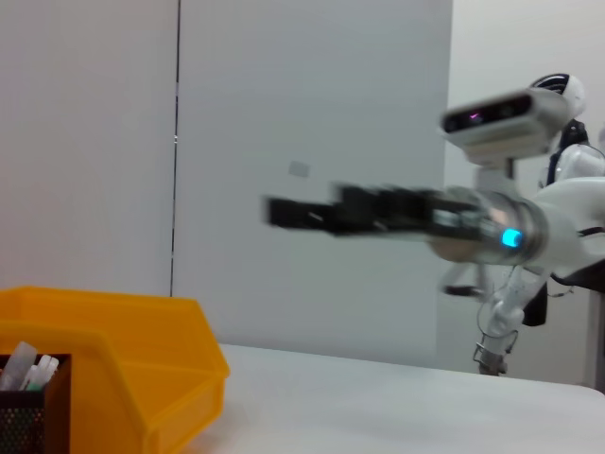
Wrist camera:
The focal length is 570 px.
| Euclidean distance the pen holder @ (28,416) to the trash can @ (114,359) | 0.086 m |
| the point at (30,384) to the point at (549,374) straight line | 2.419 m |
| the trash can @ (114,359) depth (from camera) | 0.378 m |
| the point at (129,357) / the point at (346,311) distance | 0.371 m |
| the point at (346,311) distance from viewpoint | 0.814 m |
